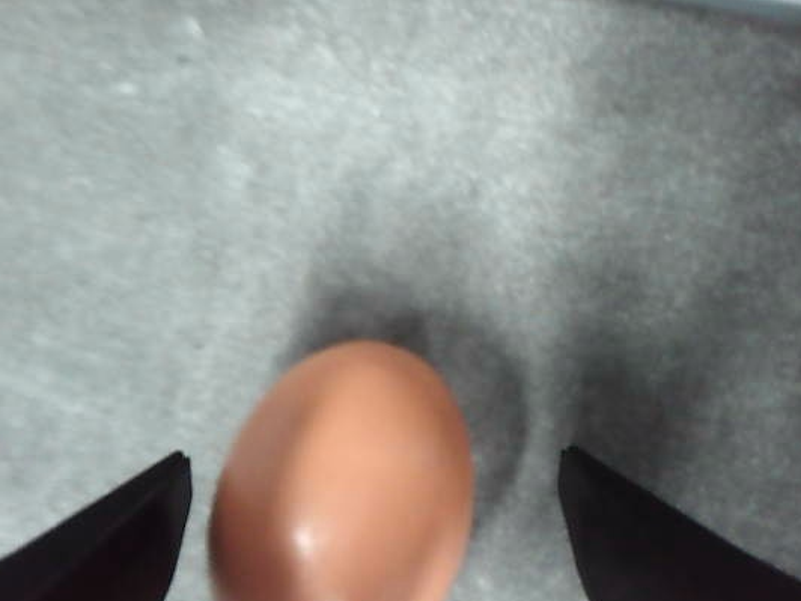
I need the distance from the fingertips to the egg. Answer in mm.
23
